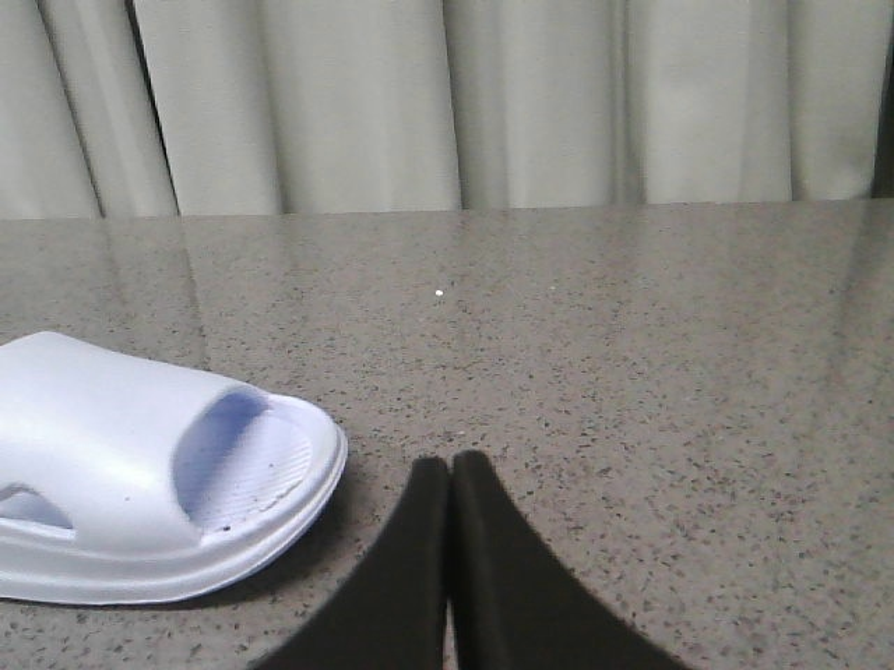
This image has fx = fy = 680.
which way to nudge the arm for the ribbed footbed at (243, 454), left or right left
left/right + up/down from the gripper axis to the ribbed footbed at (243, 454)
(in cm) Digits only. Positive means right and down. (-7.6, 6.5)
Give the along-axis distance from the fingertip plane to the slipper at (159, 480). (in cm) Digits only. 7.9
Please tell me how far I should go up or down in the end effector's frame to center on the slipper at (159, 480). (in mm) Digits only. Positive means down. 46
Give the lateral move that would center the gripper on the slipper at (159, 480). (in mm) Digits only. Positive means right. -87
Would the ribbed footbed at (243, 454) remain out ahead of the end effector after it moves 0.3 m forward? no
